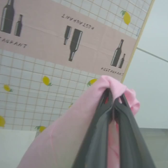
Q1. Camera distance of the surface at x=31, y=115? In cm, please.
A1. Depth: 79.9cm.

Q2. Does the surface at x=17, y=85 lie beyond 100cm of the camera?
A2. Nope

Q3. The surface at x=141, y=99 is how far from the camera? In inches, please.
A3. About 43.5in from the camera.

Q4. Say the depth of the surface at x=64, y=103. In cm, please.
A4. The depth is 79.5cm.

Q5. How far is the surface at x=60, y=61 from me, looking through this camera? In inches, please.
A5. It's roughly 27.5in from the lens.

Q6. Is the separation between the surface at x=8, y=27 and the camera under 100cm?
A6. Yep

